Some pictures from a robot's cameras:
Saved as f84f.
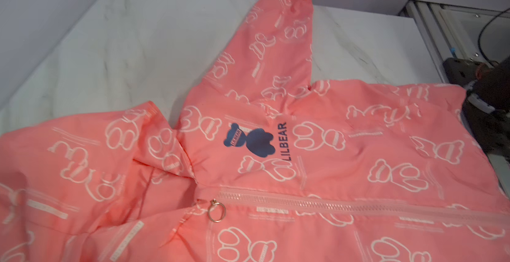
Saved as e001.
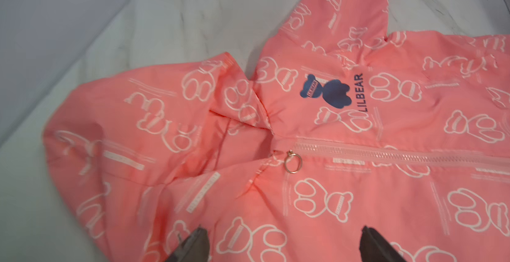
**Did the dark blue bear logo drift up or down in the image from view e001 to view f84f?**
down

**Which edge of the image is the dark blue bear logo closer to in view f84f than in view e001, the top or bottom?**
bottom

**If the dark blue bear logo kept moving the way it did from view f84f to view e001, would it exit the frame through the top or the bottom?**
the top

